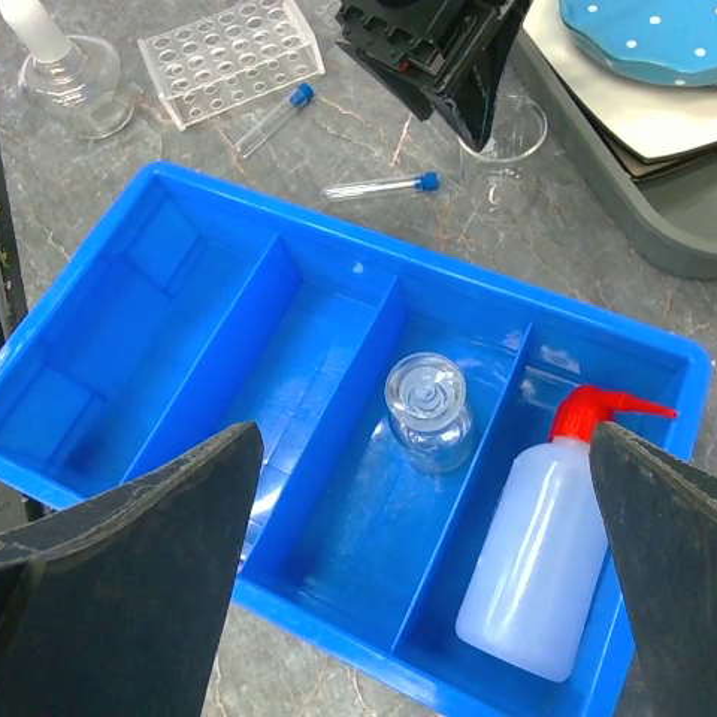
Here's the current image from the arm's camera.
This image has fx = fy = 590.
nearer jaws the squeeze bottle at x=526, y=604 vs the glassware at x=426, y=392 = the glassware
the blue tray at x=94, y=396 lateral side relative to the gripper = left
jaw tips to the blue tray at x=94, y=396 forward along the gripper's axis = 14.5 centimetres
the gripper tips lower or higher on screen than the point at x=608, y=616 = higher
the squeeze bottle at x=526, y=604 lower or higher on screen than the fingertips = lower
